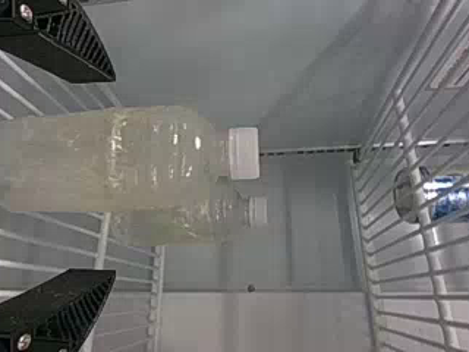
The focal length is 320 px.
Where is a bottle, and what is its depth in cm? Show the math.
Pixel: (116, 159)
Edge pixels: (116, 108), (122, 209)
Size in pixels = √((122 - 116)² + (209 - 108)²) = 101 px
Physical size ≈ 5.5 cm
Depth = focal length × physical size / size in pixels = 320 × 5.5 / 101 = 17.4 cm
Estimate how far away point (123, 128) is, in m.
0.166
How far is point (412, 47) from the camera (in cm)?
26.8
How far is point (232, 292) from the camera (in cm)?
42.6
